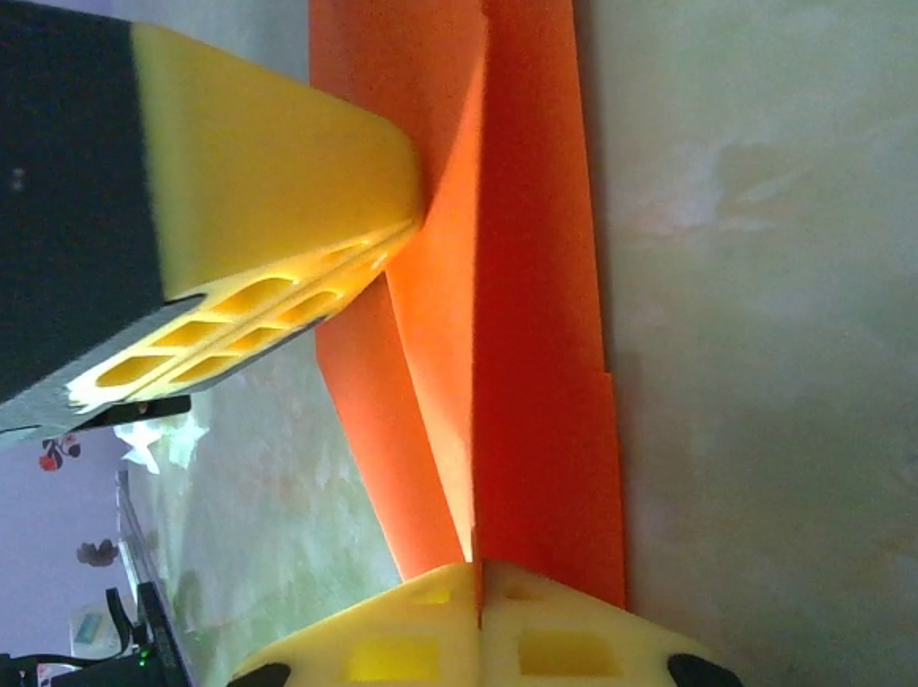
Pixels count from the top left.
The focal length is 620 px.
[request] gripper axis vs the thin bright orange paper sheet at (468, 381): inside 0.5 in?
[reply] No.
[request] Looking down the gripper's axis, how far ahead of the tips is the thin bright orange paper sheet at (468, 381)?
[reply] About 1.4 cm.
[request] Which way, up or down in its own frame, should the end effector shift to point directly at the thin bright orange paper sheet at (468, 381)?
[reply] Up.
